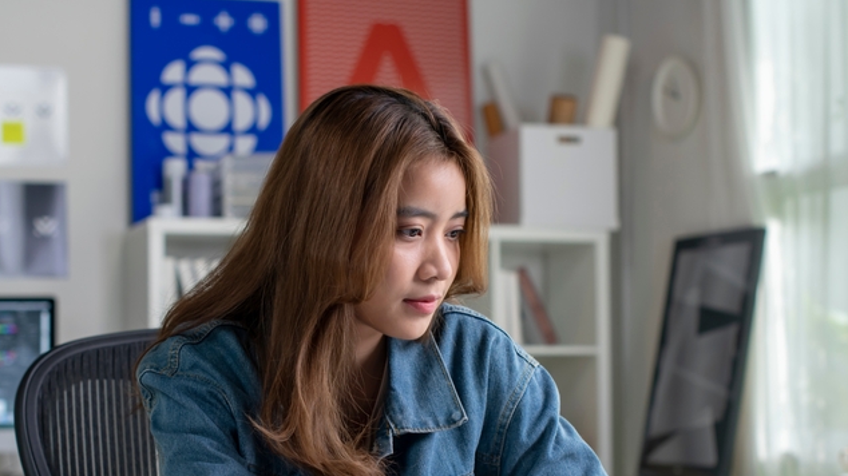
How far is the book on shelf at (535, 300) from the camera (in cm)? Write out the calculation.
Opposite edges: (517, 268), (552, 344)
True size ≈ 24.4 cm
Size in the image = √((552 − 517)² + (344 − 268)²) = 84 px
Focal length ≈ 1250 px
Depth = focal length × true size / size in the image = 1250 × 24.4 / 84 = 363.1 cm
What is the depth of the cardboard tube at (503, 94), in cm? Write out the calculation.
Opposite edges: (488, 60), (514, 128)
True size ≈ 21.9 cm
Size in the image = √((514 − 488)² + (128 − 60)²) = 73 px
Depth = focal length × true size / size in the image = 1250 × 21.9 / 73 = 375.0 cm
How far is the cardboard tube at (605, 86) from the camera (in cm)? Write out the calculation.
Opposite edges: (618, 35), (598, 128)
True size ≈ 27.6 cm
Size in the image = √((618 − 598)² + (128 − 35)²) = 95 px
Depth = focal length × true size / size in the image = 1250 × 27.6 / 95 = 363.2 cm
